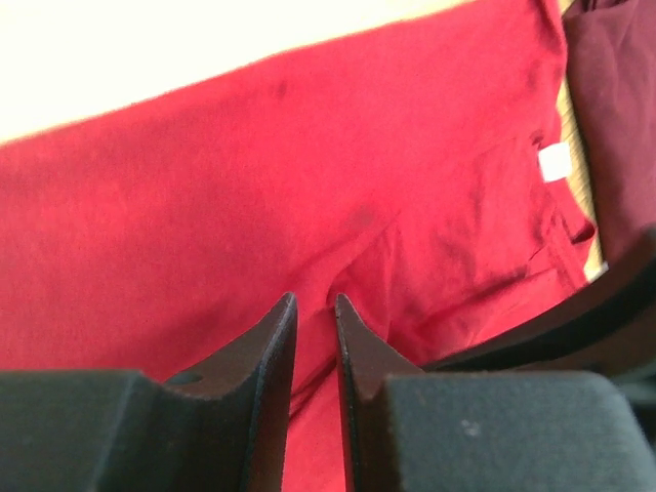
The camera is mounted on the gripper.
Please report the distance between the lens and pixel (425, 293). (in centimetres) Approx. 23.8 cm
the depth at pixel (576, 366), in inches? Approx. 5.5 in
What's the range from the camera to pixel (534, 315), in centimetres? Approx. 31.4 cm
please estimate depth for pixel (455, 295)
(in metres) Approx. 0.257 m
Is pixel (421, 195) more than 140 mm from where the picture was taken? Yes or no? Yes
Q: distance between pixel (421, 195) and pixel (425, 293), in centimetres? Approx. 5.8 cm
